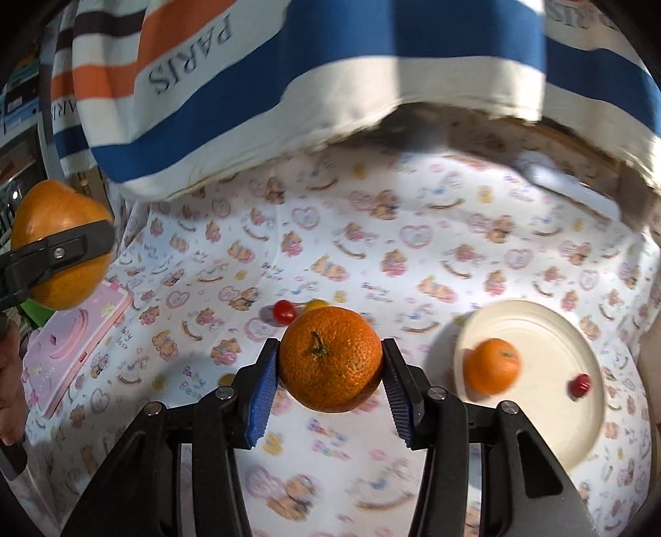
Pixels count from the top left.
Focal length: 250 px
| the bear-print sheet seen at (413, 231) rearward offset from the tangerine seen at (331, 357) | 17.1cm |
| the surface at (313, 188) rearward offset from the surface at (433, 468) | 22.5cm |
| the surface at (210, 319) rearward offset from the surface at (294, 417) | 7.8cm |
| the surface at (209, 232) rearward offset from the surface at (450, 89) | 20.7cm |
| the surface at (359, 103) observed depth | 12.4cm |
